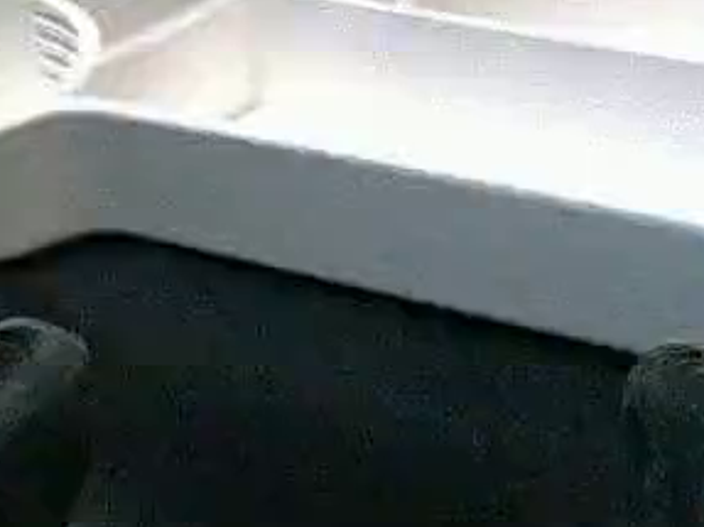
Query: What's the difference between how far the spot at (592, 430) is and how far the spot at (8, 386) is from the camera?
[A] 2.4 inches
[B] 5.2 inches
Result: [B]
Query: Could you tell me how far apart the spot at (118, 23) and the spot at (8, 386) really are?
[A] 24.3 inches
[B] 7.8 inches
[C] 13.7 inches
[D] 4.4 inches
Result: [B]
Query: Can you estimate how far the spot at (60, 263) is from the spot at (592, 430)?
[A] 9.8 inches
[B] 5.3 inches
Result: [B]
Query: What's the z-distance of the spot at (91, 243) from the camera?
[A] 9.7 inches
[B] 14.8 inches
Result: [A]
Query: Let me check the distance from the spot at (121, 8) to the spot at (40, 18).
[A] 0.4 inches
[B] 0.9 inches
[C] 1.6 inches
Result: [B]
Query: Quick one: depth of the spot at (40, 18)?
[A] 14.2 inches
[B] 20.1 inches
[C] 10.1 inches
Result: [C]
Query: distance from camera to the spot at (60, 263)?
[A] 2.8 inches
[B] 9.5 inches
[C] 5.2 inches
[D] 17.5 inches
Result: [B]
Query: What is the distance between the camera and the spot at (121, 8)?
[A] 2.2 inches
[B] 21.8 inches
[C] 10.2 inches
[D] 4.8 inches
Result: [C]
